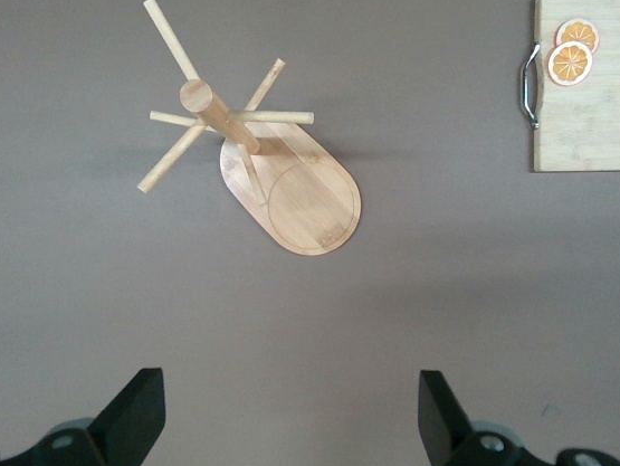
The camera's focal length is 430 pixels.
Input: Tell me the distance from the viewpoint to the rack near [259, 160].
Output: Approx. 23.5in
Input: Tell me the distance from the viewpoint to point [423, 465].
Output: Approx. 25.1in
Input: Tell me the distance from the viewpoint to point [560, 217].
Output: Approx. 24.1in
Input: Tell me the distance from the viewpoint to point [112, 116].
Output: Approx. 23.8in
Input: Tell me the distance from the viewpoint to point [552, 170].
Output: Approx. 23.3in
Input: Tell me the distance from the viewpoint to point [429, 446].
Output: Approx. 5.2in
